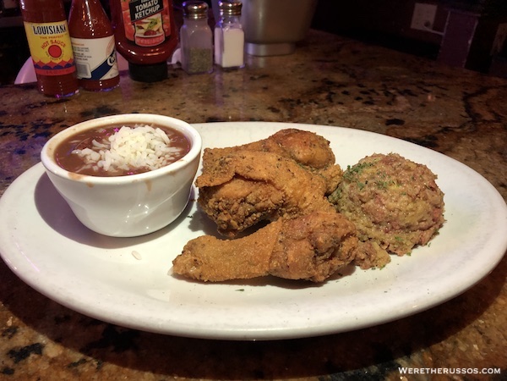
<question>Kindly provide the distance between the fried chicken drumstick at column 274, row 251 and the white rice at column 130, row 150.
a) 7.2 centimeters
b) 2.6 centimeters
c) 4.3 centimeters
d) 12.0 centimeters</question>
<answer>d) 12.0 centimeters</answer>
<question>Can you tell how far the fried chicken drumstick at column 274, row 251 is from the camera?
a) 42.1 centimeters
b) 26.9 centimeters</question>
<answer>a) 42.1 centimeters</answer>
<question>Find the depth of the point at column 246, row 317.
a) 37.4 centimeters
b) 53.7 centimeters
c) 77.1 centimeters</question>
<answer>a) 37.4 centimeters</answer>
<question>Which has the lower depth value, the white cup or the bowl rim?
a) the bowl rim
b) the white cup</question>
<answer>b) the white cup</answer>
